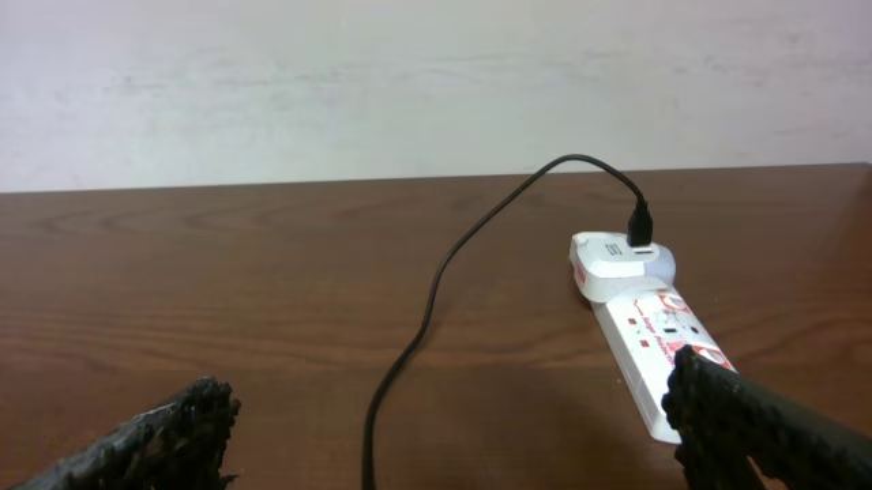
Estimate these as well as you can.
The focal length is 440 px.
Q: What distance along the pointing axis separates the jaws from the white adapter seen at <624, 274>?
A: 21.4 centimetres
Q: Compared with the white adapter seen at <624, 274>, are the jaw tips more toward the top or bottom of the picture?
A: Bottom
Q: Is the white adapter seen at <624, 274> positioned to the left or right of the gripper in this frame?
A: Right
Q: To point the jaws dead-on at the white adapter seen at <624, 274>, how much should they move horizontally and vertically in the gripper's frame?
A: 14.0 centimetres to the right, 8.4 centimetres down
